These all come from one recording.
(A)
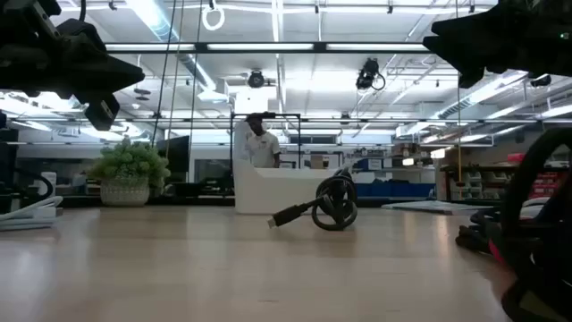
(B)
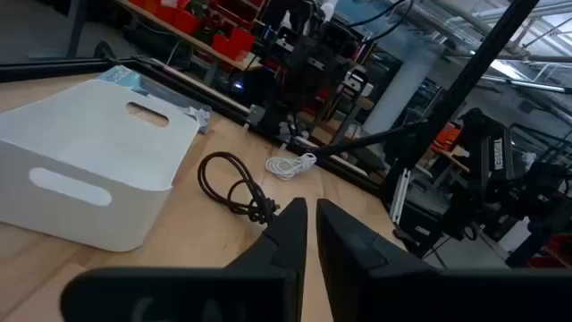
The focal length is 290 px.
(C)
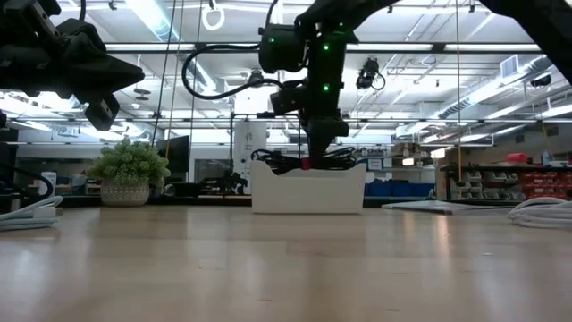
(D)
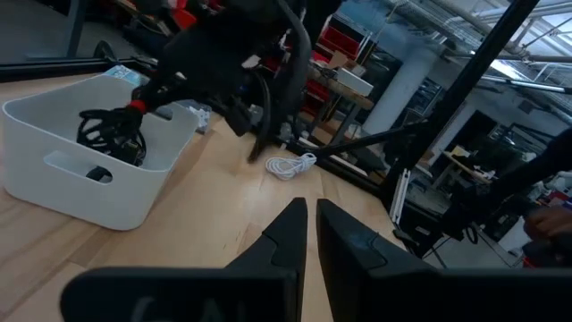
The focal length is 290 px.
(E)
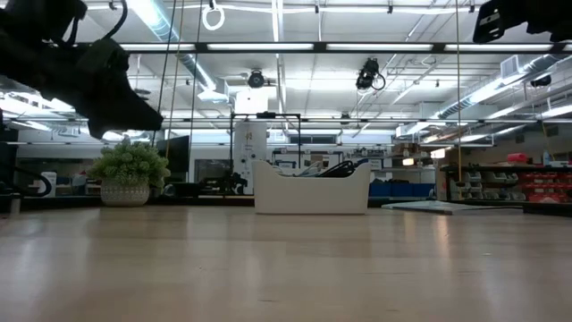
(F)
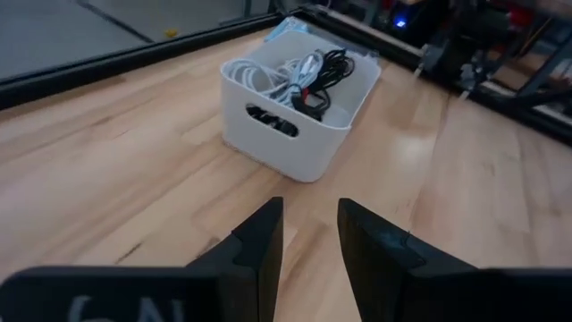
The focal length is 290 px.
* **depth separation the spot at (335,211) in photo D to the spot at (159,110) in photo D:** 30 centimeters.
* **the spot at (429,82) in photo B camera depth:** 410 centimeters.
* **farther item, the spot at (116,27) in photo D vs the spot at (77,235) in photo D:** The spot at (116,27) in photo D.
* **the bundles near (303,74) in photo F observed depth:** 31 centimeters.
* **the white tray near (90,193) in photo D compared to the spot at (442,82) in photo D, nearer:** The white tray near (90,193) in photo D.
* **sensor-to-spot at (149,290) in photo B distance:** 3 centimeters.
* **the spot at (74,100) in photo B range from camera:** 31 centimeters.
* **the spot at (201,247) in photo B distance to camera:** 30 centimeters.
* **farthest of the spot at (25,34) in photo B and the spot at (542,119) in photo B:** The spot at (542,119) in photo B.
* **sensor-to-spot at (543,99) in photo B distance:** 393 centimeters.
